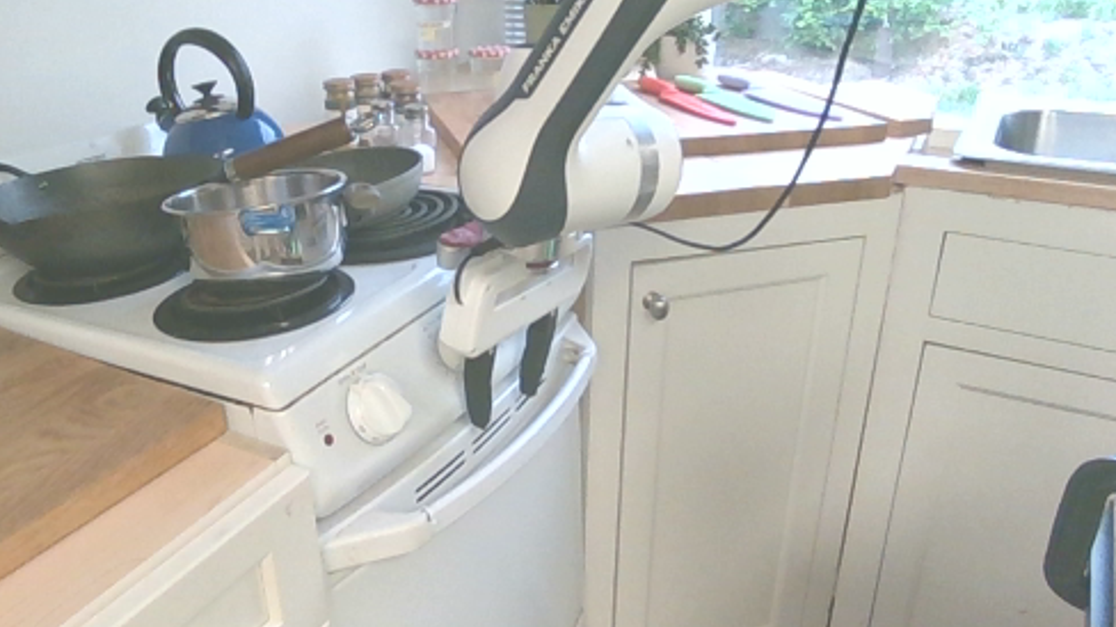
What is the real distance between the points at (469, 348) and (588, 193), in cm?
19.1
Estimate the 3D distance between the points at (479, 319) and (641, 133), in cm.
20.3
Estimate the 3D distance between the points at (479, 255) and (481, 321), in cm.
5.7
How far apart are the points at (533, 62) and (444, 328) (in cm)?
25.4
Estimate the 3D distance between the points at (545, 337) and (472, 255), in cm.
17.9
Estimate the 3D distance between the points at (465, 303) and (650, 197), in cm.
17.4
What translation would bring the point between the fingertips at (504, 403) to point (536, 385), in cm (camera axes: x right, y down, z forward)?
3.3, -1.6, 2.0
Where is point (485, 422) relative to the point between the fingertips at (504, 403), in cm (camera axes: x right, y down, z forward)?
-2.0, 1.1, -4.4
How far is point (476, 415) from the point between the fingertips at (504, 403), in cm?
5.0
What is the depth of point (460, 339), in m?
0.76
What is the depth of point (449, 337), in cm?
76.8
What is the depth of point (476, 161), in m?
0.64
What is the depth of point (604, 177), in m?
0.64
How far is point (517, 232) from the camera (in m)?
0.64
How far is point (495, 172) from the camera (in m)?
0.63
